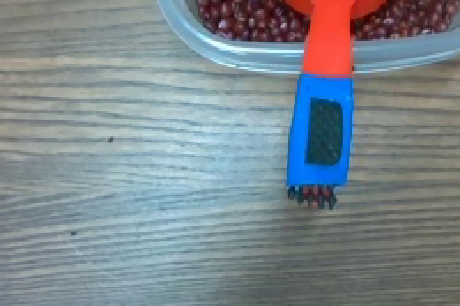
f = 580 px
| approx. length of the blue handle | 4.3 cm |
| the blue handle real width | 2.3 cm |
